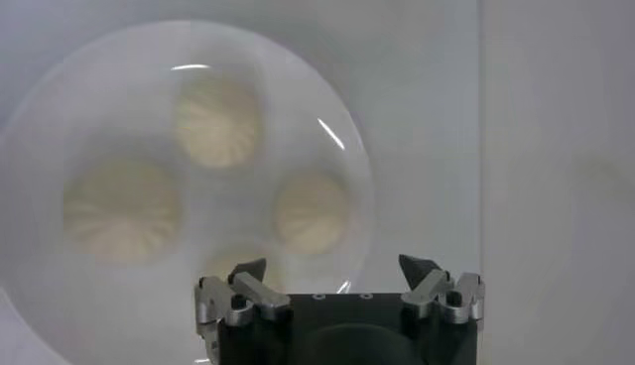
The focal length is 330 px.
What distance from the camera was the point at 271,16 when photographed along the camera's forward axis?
335 millimetres

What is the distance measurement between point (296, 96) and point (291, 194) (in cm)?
9.9

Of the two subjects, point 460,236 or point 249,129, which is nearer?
point 249,129

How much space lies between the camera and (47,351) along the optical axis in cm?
24.6

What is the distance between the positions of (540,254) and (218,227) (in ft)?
1.29

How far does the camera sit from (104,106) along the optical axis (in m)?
0.26

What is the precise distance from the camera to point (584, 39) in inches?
16.96

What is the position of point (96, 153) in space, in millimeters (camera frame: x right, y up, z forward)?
(-179, 28, 260)

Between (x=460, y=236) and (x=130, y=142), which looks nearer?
(x=130, y=142)

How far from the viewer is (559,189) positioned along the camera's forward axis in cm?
41.0

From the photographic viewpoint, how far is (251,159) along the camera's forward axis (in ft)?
1.03

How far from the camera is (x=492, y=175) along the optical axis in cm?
46.4

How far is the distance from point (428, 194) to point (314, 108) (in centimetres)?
18.7

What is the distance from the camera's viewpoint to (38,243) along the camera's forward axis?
241 mm

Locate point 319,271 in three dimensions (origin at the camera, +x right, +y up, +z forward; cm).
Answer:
(0.0, -8.6, 34.1)

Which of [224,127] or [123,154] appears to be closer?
[123,154]

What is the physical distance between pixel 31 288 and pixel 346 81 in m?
0.34

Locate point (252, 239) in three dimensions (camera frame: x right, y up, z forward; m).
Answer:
(-0.065, -0.049, 0.314)

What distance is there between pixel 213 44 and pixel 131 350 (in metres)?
0.27

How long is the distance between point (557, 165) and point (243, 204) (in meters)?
0.39

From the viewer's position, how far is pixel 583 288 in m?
0.40
